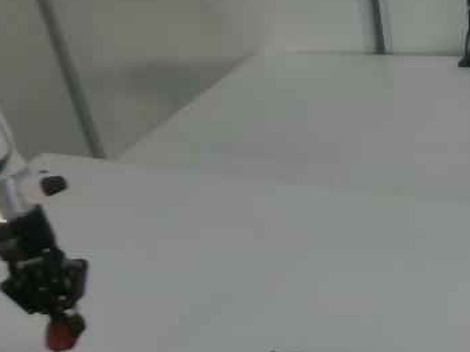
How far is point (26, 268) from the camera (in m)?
1.071
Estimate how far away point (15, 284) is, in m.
1.096
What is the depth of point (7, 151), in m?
0.965
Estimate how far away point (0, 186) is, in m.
1.001
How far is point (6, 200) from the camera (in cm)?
100.7
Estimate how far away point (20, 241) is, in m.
1.028
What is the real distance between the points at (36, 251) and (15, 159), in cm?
12.0
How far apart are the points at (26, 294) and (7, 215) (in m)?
0.139
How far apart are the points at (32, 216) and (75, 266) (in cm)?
8.3
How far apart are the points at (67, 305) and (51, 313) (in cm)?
3.1
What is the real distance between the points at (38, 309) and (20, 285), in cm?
4.0
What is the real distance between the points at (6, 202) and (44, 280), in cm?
11.8
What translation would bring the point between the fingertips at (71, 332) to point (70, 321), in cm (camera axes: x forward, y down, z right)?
-1.8, -1.7, 0.3
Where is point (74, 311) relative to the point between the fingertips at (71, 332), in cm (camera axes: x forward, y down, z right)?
-1.4, -3.1, 0.8
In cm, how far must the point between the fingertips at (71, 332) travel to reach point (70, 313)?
3.6
